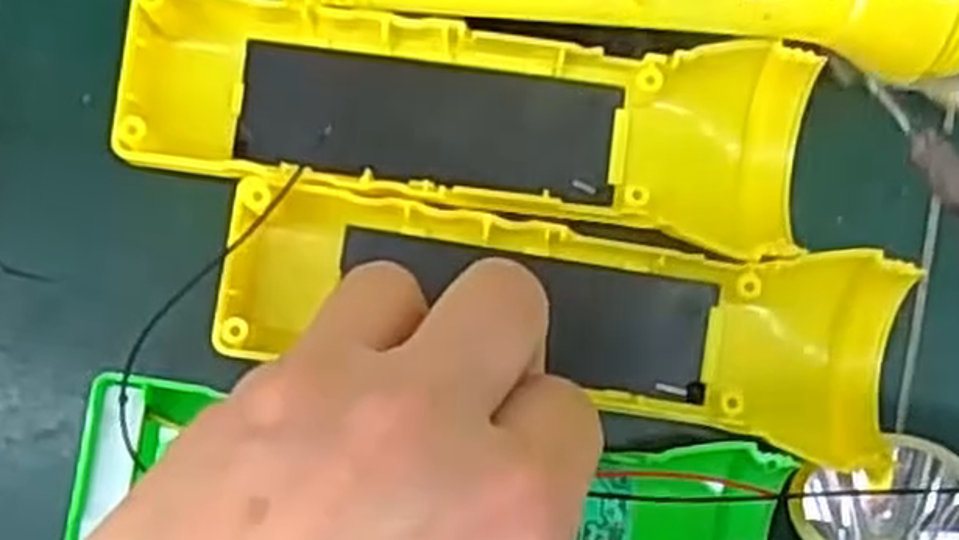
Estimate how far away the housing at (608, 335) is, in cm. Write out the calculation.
Opposite edges: (230, 255), (880, 366)
Actual size ≈ 16.2 cm
Size in the image = √((880 − 230)² + (366 − 255)²) = 659 px
Focal length ≈ 1120 px
Distance from the camera = focal length × actual size ÷ size in the image = 1120 × 16.2 ÷ 659 = 27.5 cm
